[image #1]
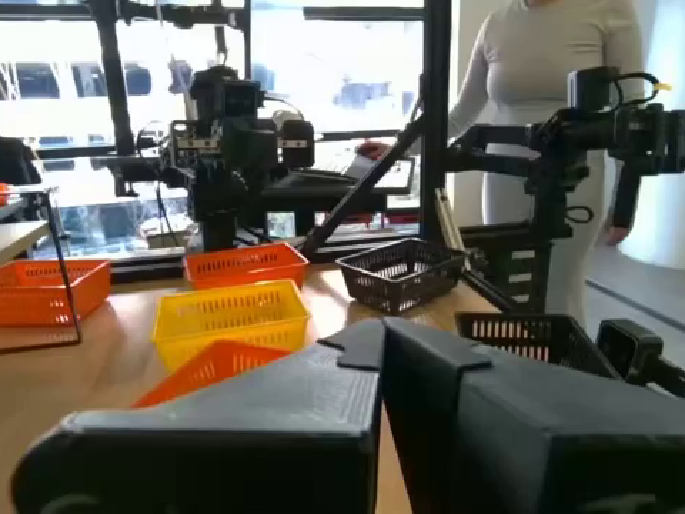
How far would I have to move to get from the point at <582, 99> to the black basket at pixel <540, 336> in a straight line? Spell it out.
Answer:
Forty-three centimetres.
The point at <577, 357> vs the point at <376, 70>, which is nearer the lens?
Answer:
The point at <577, 357>.
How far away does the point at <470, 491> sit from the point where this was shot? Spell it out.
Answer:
Six centimetres.
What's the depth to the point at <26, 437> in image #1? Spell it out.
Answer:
Thirty-nine centimetres.
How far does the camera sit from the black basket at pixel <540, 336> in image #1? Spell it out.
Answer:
Forty-six centimetres.
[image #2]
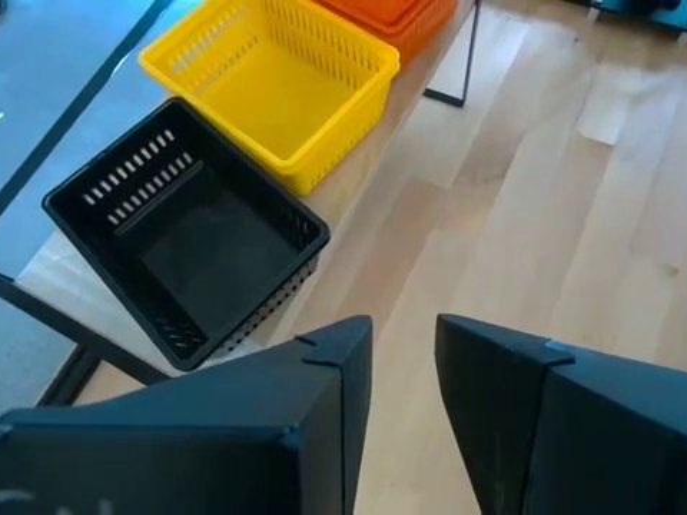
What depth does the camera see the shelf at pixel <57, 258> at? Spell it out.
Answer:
Thirty-four centimetres.
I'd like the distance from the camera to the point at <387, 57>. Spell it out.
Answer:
Thirty-two centimetres.
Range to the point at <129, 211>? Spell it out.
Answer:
Thirty-five centimetres.
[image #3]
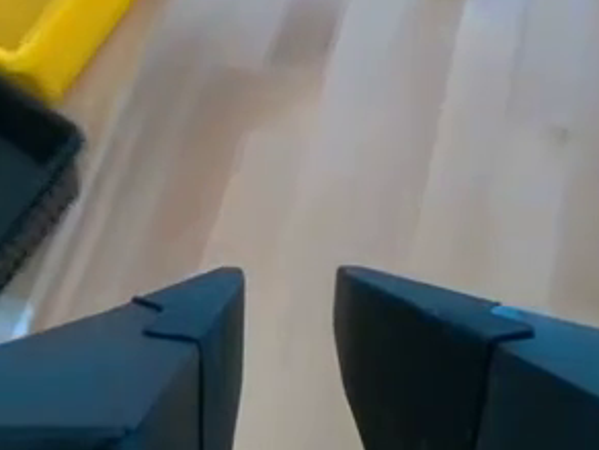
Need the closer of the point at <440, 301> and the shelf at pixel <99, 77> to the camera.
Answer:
The point at <440, 301>.
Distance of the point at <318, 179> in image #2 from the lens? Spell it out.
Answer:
Thirty-four centimetres.
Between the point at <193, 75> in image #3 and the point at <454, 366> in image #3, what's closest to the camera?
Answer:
The point at <454, 366> in image #3.
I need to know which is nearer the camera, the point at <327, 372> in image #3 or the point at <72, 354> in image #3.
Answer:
The point at <72, 354> in image #3.
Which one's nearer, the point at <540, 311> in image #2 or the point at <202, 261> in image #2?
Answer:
The point at <202, 261> in image #2.
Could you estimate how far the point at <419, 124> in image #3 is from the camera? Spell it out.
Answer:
Fifty-two centimetres.
